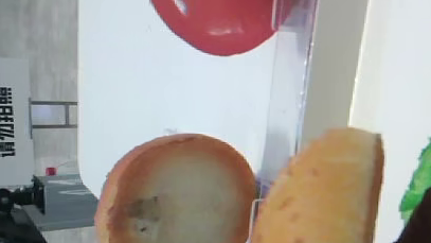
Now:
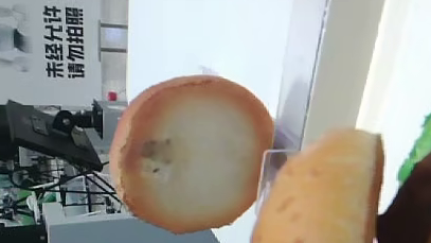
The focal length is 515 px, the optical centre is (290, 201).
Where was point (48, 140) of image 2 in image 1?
out of view
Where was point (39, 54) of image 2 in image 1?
out of view
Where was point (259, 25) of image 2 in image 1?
[229, 86]
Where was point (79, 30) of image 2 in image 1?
[9, 108]
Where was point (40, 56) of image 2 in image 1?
out of view
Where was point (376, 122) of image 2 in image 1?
hidden
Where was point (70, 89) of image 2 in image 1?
[0, 169]
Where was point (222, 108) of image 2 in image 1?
[206, 163]
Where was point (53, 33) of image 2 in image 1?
out of view
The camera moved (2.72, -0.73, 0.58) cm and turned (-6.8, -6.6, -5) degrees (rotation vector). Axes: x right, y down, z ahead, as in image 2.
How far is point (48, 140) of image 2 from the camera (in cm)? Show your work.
Same point in image 1: out of view, so can't triangulate
Depth by eye ≈ 109.8 cm
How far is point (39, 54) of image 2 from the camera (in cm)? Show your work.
Same point in image 1: out of view, so can't triangulate
Depth by eye ≈ 245.8 cm
